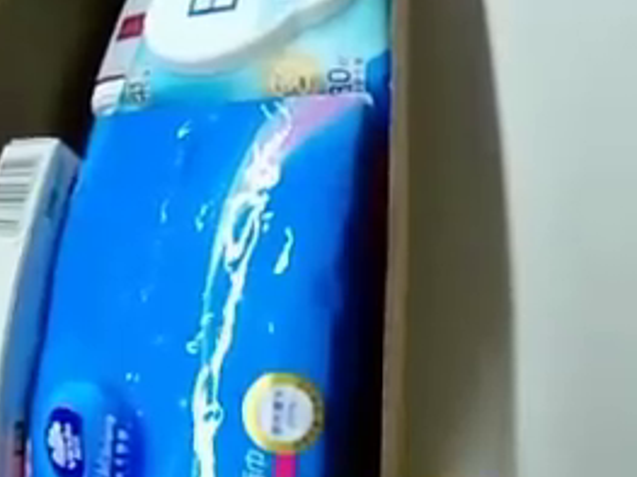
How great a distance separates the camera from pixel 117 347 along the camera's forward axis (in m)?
0.125

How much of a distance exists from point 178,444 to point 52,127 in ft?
0.477

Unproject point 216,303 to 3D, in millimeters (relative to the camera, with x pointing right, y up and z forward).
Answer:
(-25, -16, 122)

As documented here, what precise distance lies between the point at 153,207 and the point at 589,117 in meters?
0.162

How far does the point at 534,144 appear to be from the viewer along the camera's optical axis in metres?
0.179

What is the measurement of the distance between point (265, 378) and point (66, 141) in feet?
0.485

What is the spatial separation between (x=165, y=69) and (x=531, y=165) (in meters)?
0.133

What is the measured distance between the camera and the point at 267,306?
120 mm

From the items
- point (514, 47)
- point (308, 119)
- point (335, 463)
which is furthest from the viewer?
point (514, 47)

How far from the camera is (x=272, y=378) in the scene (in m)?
0.113

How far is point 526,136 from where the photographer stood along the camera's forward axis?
181 mm

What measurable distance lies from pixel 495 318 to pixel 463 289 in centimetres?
1.5

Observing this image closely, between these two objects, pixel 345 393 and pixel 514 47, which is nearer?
pixel 345 393

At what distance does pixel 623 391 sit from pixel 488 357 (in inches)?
1.94

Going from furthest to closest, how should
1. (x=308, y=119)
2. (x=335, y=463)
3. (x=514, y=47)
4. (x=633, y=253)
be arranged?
(x=514, y=47) → (x=633, y=253) → (x=308, y=119) → (x=335, y=463)

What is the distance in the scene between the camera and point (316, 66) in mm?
145

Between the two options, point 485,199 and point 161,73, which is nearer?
point 161,73

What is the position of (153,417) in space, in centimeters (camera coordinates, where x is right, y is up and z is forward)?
(-4.1, -4.3, 11.6)

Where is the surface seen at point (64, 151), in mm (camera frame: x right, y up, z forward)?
(-84, 29, 151)

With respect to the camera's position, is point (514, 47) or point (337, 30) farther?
point (514, 47)

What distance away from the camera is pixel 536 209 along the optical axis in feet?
0.560

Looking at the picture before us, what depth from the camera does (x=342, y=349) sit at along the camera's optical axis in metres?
0.118

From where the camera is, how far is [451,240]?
17.4 cm
